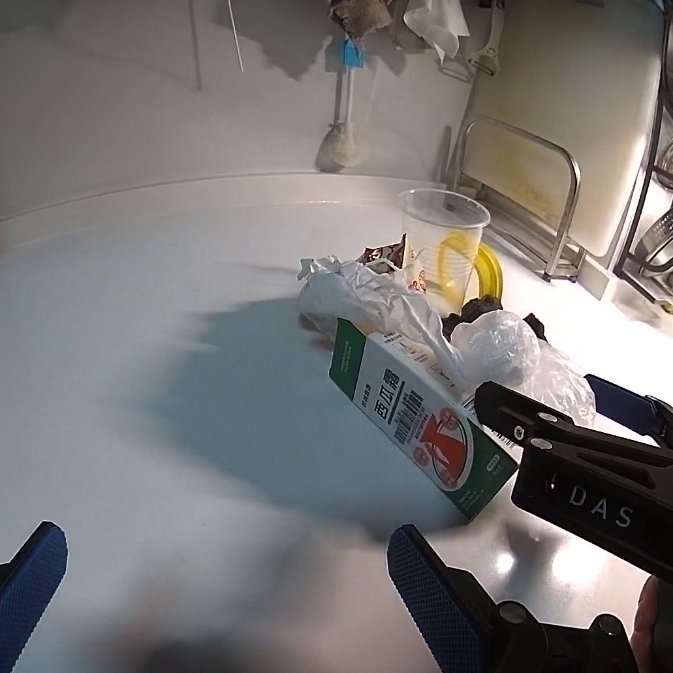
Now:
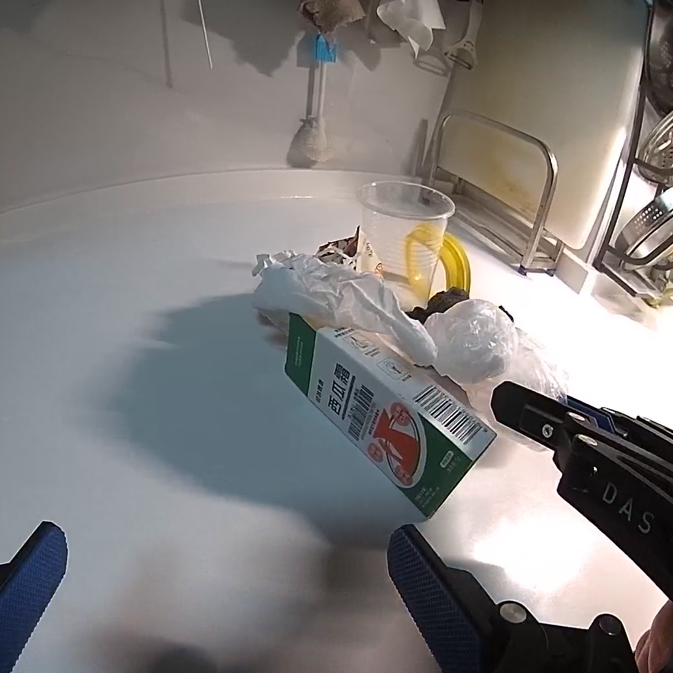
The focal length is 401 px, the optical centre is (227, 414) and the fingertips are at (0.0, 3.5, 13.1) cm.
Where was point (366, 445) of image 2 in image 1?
[412, 449]
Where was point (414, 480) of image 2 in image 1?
[459, 484]
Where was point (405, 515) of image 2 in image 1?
[445, 517]
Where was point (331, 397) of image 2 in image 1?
[379, 402]
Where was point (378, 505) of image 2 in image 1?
[421, 508]
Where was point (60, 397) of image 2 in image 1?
[90, 399]
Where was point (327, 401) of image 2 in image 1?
[373, 406]
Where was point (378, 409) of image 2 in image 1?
[427, 414]
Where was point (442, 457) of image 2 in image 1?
[488, 461]
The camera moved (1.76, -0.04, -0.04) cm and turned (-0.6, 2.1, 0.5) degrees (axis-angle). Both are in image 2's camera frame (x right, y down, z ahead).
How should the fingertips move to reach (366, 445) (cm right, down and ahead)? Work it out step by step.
In image 1: (412, 449)
Lens distortion: too large to triangulate
Depth ≈ 19.8 cm
Right of the camera ≈ 7.2 cm
Down from the camera ≈ 1.6 cm
Offset = (right, down, depth) - fingertips = (7.2, 1.6, 19.8) - (0.0, 3.5, 13.1) = (7.2, -1.9, 6.7) cm
Between the fingers? no
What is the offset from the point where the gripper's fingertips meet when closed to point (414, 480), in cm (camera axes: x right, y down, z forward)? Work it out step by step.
In image 1: (459, 484)
Lens distortion: too large to triangulate
Depth ≈ 17.5 cm
Right of the camera ≈ 8.9 cm
Down from the camera ≈ 3.2 cm
Offset = (right, down, depth) - fingertips = (8.9, 3.2, 17.5) - (0.0, 3.5, 13.1) = (8.9, -0.3, 4.4) cm
Between the fingers? no
